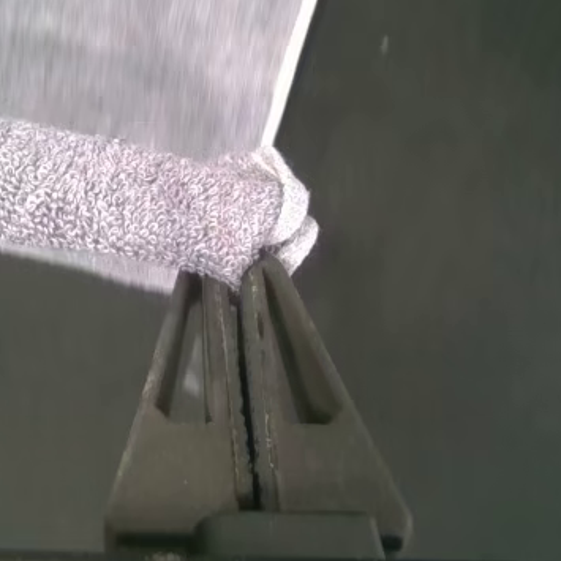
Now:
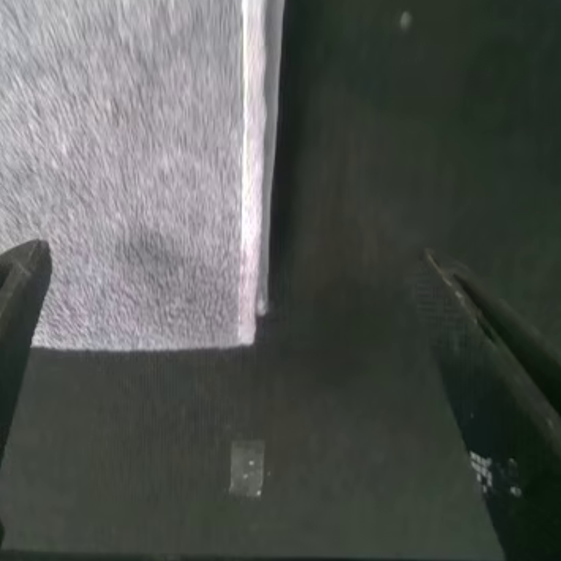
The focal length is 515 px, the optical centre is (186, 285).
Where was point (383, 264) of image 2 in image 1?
[336, 213]
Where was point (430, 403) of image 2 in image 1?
[349, 336]
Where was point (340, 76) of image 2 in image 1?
[334, 73]
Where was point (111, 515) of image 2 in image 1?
[74, 394]
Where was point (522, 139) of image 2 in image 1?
[438, 146]
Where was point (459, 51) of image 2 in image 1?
[408, 77]
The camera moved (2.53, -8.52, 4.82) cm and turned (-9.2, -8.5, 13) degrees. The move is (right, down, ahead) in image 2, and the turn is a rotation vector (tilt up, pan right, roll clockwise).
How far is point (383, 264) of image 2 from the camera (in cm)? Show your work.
In image 1: (336, 213)
Lens distortion: small
Corrected for the turn = (336, 213) rotated by (9.2, 8.5, -13) degrees = (399, 75)
Shift in y = 75 - 264 = -189 px
Pixels from centre = 75 - 285 = -210 px
Depth = (focal length · move down - pixels from centre · move ahead) / shift = (515 · (-8.52) - (-210) · 4.82) / (-189) = (-4387.8 - (-1012.2)) / (-189) = -3375.6 / (-189) = 17.9 cm
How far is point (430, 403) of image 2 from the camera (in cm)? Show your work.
In image 1: (349, 336)
Lens distortion: small
Corrected for the turn = (349, 336) rotated by (9.2, 8.5, -13) degrees = (436, 205)
Shift in y = 205 - 403 = -198 px
Pixels from centre = 205 - 285 = -80 px
Depth = (focal length · move down - pixels from centre · move ahead) / shift = (515 · (-8.52) - (-80) · 4.82) / (-198) = (-4387.8 - (-385.6)) / (-198) = -4002.2 / (-198) = 20.2 cm
